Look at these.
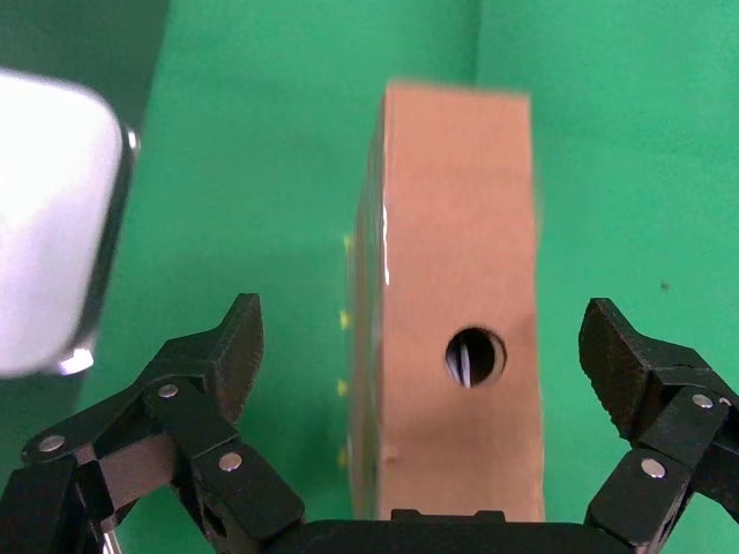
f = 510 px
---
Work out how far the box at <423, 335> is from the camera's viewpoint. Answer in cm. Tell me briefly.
Estimated at 15.6 cm.

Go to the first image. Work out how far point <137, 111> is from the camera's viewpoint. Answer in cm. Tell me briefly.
I'd say 42.0 cm.

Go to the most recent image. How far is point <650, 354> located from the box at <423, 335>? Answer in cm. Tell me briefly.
About 6.4 cm, straight-line.

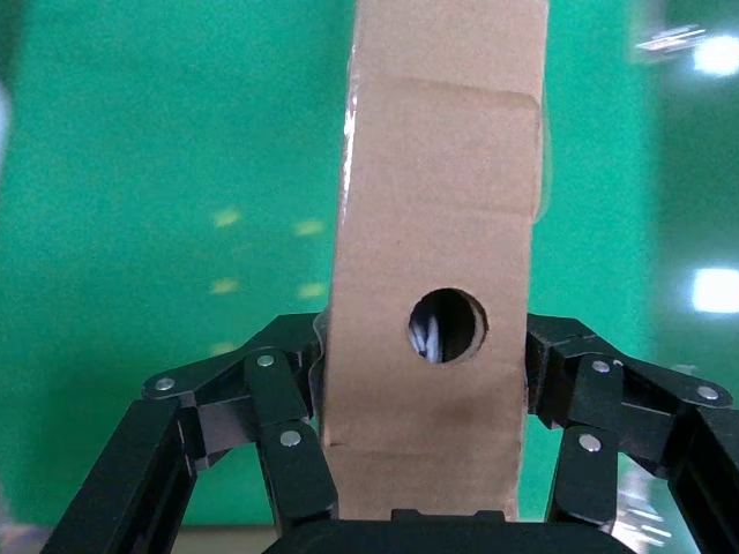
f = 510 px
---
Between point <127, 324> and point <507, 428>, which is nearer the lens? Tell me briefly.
Point <507, 428>, by the look of it.

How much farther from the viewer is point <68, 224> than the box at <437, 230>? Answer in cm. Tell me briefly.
31.9 cm farther.

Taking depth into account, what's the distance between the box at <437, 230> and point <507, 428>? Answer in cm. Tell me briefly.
Just about 5.2 cm.

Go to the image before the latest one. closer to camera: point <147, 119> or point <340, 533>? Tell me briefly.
Point <340, 533> is the nearer one.

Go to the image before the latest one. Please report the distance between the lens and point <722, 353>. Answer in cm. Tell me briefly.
That's 40.1 cm.

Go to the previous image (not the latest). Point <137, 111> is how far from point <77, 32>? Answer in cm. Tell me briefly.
About 8.8 cm.

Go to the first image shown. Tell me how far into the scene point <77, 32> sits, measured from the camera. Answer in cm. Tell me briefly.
The camera is 43.1 cm from point <77, 32>.

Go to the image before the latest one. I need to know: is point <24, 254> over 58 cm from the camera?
No

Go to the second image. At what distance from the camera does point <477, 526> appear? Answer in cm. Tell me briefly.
Depth: 6.9 cm.

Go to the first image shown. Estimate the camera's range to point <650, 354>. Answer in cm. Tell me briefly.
Roughly 11.5 cm from the viewpoint.

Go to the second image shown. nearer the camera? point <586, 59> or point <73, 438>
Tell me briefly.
Point <73, 438> is closer to the camera.

